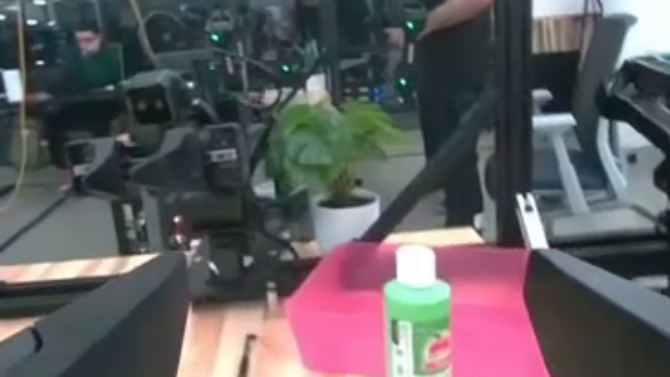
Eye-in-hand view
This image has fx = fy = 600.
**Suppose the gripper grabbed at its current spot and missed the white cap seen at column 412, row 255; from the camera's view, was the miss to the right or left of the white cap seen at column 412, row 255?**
Left.

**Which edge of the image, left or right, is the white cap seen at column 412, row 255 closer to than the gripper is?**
Right.

